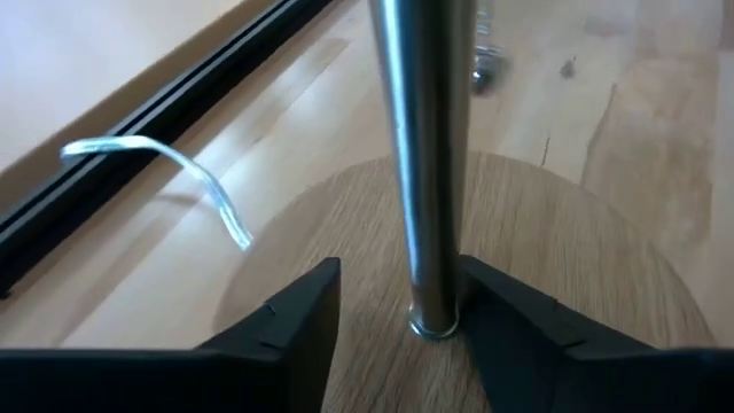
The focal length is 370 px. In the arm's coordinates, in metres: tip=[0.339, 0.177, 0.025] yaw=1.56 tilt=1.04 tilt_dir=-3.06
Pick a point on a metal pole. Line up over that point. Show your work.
Metal pole: pixel (419, 161)
Spot straight below the gripper: (405, 284)
Error right in the picture ~ 0.007 m
Error up in the picture ~ -0.009 m, ignoring height (the point only appears above the landing spot because of the viewpoint)
Picture right, in the arm's axes = (cos(yaw), sin(yaw)) = (cos(1.56), sin(1.56)) = (0.011, 1.000)
Picture up, in the arm's axes = (-sin(yaw), cos(yaw)) = (-1.000, 0.011)
Move = error right * picture right + error up * picture up = 0.007 * (0.011, 1.000) + (-0.009) * (-1.000, 0.011) = (0.009, 0.007) m
Goal = tip + move = (0.339, 0.177) + (0.009, 0.007) = (0.348, 0.184) m
Length of the move = sqrt(0.009**2 + 0.007**2) = 0.011 m
Lined up already (within 0.02 m)? 0.011 < 0.02, so yes
